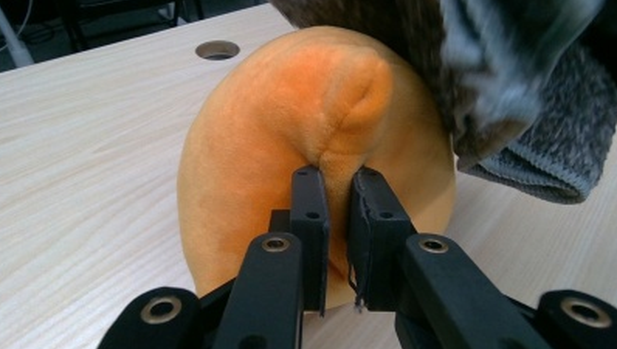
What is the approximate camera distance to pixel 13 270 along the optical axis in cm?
18.5

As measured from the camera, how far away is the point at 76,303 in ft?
0.58

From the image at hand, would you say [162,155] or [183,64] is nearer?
[162,155]

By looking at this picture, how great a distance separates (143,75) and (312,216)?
32.5 cm

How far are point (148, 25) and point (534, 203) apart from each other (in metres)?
1.96

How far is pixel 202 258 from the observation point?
12.8 centimetres

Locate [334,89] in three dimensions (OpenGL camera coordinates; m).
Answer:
(0.007, 0.024, -0.094)

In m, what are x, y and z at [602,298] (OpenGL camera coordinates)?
(0.176, -0.075, -0.202)

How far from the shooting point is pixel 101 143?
0.26m

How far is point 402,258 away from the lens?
0.08m

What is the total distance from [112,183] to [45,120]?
0.11 m

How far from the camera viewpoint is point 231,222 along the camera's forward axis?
11.7cm

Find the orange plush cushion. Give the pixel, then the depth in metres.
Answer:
(287, 146), 0.108 metres

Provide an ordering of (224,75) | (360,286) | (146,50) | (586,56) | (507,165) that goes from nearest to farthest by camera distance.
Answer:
1. (360,286)
2. (586,56)
3. (507,165)
4. (224,75)
5. (146,50)

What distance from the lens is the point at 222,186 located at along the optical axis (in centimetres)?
11.6

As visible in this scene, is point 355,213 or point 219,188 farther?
point 219,188

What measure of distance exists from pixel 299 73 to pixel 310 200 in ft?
0.13

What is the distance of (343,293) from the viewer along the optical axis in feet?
0.41
